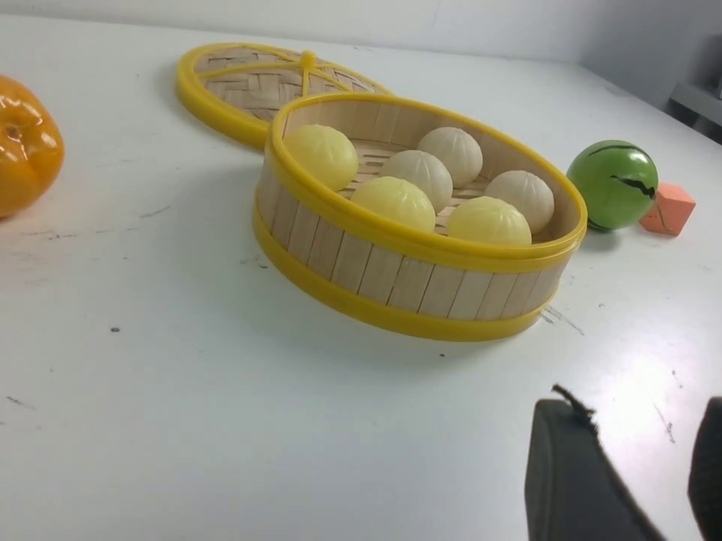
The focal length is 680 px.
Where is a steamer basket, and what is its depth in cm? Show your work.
Pixel: (427, 284)
Opposite edges: (262, 167), (562, 270)
Size in pixels = √((562 − 262)² + (270 − 167)²) = 317 px
True size ≈ 19.8 cm
Distance from the camera = focal length × true size / size in pixels = 680 × 19.8 / 317 = 42.5 cm
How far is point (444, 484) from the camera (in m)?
0.32
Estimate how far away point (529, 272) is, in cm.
40.2
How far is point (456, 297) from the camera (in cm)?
39.5
